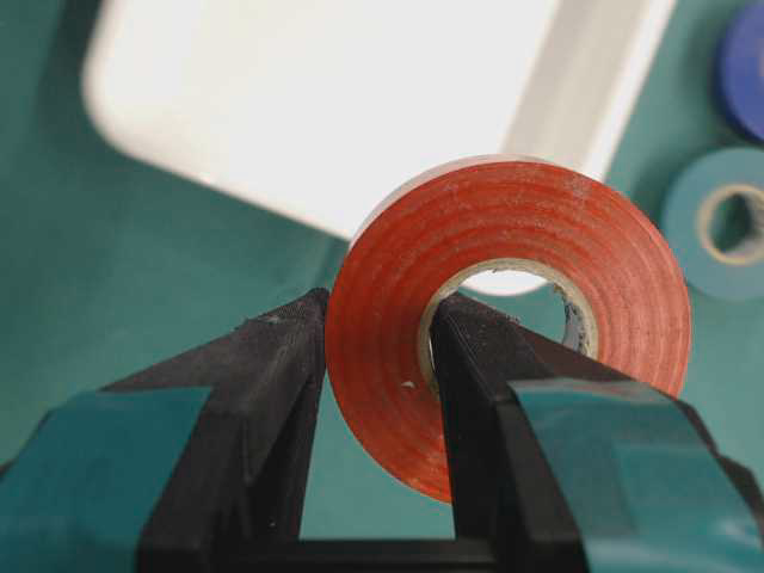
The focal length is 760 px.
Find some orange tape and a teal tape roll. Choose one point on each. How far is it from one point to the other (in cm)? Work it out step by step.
Orange tape: at (521, 211), depth ≈ 13.9 cm
Teal tape roll: at (731, 275), depth ≈ 36.5 cm
Gap in the image plane ≈ 14.3 cm
Depth gap = 36.5 − 13.9 = 22.6 cm
Total distance = √(gap in the image plane² + depth gap²) = √(14.3² + 22.6²) = 26.7 cm
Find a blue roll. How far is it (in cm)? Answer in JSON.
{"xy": [741, 50], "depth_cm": 35.0}
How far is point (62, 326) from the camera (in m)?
0.386
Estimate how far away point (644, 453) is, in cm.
7.8
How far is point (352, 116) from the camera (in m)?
0.370
